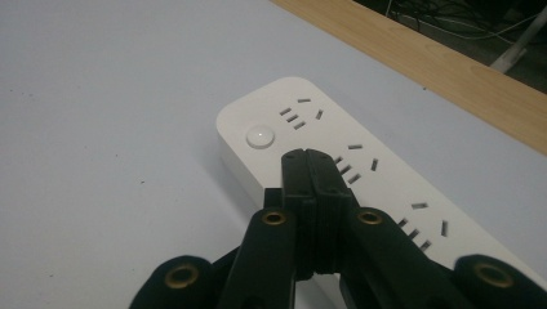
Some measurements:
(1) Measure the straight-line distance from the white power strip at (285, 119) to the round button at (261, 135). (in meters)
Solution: ~0.019 meters
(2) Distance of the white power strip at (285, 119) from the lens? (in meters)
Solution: ~0.160 meters
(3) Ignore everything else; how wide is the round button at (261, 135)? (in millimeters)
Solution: ~15 millimeters
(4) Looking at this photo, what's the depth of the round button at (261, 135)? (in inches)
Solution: ~6.0 inches
